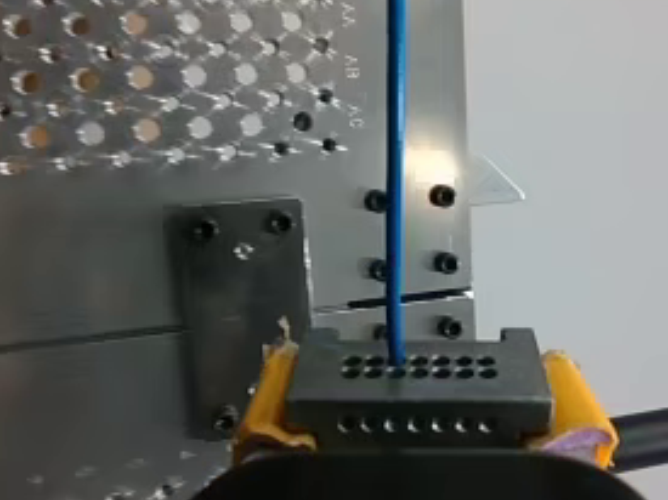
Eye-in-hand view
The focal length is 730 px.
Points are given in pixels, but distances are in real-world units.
Calculate the distance from the spot at x=117, y=345 to the spot at x=125, y=481.
5.8 cm
Nearer to camera: the spot at x=64, y=496, or the spot at x=664, y=158?
The spot at x=64, y=496
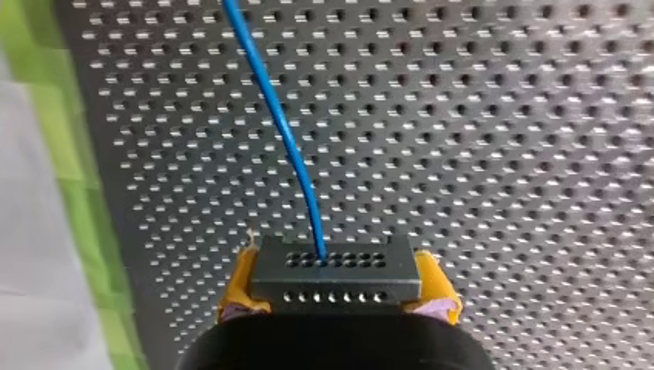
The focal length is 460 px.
Calculate the distance from the spot at x=605, y=174 to the spot at x=491, y=87.
10.2 cm
Nearer to camera: the spot at x=605, y=174, or the spot at x=80, y=178?
The spot at x=605, y=174
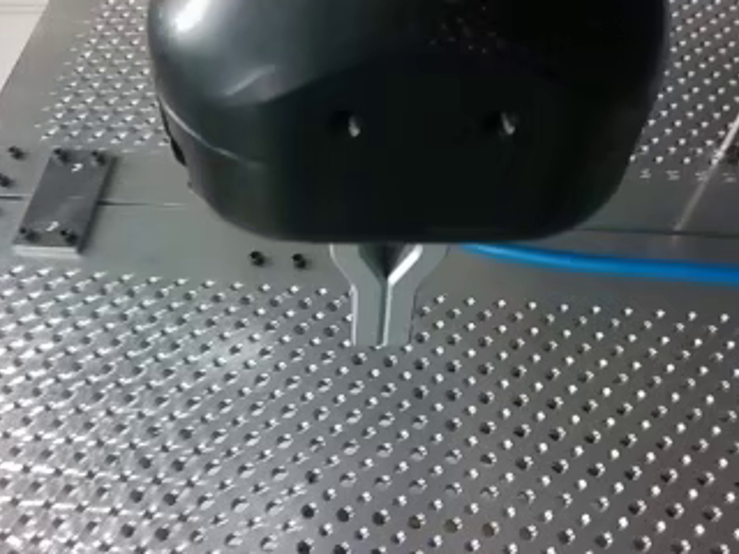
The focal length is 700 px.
Calculate the distance from the spot at x=560, y=278 to the spot at x=382, y=476.
18.5 cm
Nearer to camera: the spot at x=155, y=213, or the spot at x=382, y=476?
The spot at x=382, y=476
